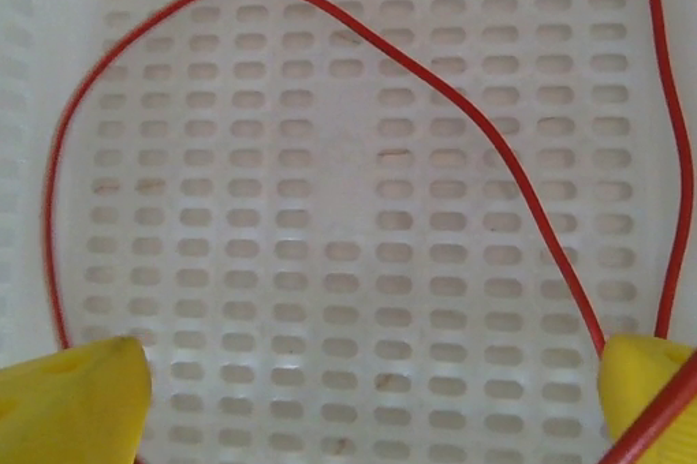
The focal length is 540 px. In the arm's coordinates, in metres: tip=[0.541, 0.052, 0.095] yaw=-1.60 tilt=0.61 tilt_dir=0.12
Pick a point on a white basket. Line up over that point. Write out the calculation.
White basket: pixel (316, 247)
Where the gripper would land: (397, 316)
Error right in the image ≈ -0.025 m
Error up in the image ≈ 0.021 m
Image right, in the arm's axes = (cos(yaw), sin(yaw)) = (cos(-1.60), sin(-1.60)) = (-0.029, -1.000)
Image up, in the arm's axes = (-sin(yaw), cos(yaw)) = (1.000, -0.029)
Move = error right × image right + error up × image up = -0.025 × (-0.029, -1.000) + 0.021 × (1.000, -0.029) = (0.022, 0.024) m
New position = tip + move = (0.541, 0.052) + (0.022, 0.024) = (0.563, 0.076) m
Length of the move = √(0.022² + 0.024²) = 0.033 m
Already lined up (within 0.02 m)? 0.033 ≥ 0.02, so no
